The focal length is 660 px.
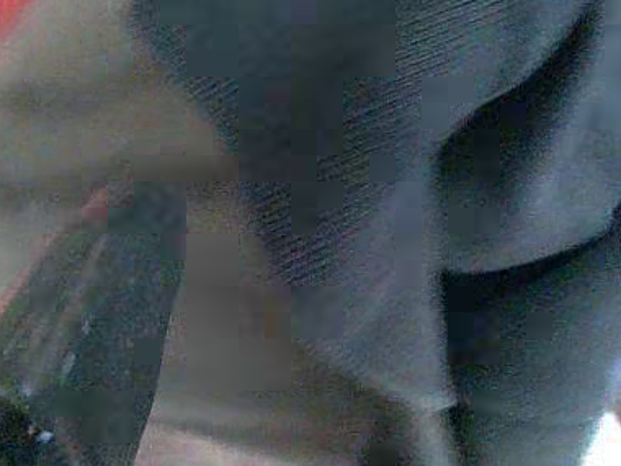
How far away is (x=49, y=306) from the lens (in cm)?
6.5

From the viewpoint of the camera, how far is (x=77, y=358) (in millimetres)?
63

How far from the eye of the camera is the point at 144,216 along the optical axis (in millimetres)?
88

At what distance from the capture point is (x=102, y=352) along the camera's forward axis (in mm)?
67

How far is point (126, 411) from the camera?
7.8 centimetres

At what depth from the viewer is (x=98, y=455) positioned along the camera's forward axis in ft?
0.231

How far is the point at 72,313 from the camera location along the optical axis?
6.5 centimetres
